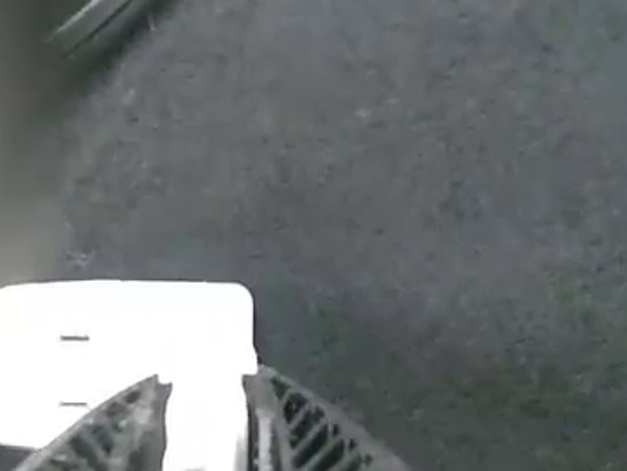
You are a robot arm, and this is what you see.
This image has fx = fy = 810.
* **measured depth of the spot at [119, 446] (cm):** 11
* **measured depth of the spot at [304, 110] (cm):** 16
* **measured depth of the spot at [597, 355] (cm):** 16
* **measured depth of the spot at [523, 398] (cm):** 16
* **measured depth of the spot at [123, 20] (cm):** 16
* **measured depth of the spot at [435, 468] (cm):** 16
